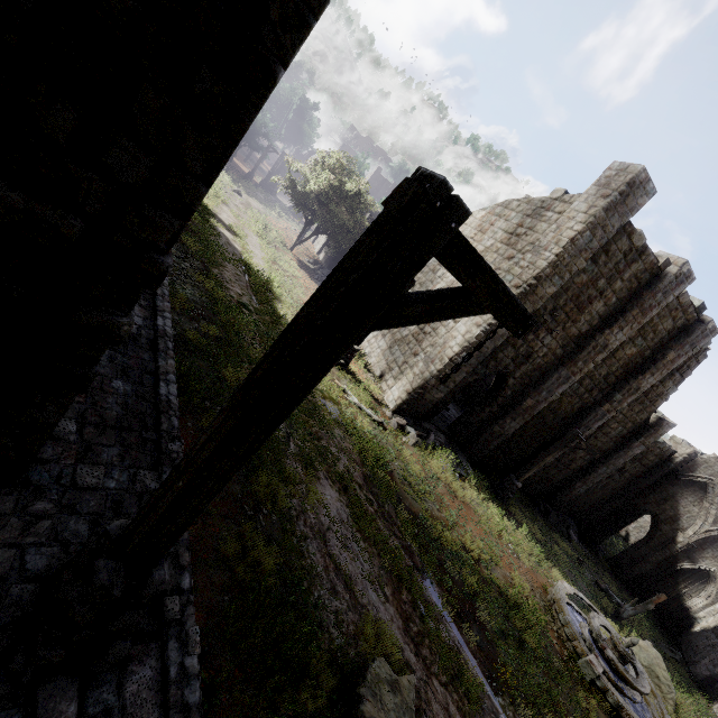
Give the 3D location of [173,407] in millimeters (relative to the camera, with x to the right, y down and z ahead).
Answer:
(-3087, 811, 5969)

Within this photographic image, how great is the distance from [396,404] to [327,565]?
9294 mm

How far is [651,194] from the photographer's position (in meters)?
12.4

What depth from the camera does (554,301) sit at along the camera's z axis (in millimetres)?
14461

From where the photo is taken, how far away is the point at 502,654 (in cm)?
816

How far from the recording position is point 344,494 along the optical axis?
29.0 feet

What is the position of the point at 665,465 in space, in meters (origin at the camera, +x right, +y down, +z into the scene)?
(19.75, 6.82, 23.11)

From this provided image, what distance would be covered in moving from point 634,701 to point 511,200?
60.3 feet

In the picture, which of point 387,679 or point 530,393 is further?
point 530,393

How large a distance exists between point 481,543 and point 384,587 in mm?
5493

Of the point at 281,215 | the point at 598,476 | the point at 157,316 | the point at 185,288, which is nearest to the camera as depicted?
the point at 157,316

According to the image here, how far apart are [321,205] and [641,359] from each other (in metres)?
21.1

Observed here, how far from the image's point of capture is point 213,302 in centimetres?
1198

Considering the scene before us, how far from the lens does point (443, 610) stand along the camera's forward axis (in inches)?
311

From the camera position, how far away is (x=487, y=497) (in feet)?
51.1

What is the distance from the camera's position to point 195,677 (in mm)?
3588

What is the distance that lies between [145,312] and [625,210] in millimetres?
15182

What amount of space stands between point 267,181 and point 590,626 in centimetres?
4930

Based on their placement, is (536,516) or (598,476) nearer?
(536,516)

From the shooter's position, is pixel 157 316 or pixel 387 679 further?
pixel 157 316

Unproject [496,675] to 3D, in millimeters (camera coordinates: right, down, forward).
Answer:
(2920, 6735, 7629)

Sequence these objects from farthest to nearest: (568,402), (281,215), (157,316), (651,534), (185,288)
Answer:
(281,215) > (651,534) > (568,402) > (185,288) > (157,316)

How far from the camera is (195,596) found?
493 centimetres
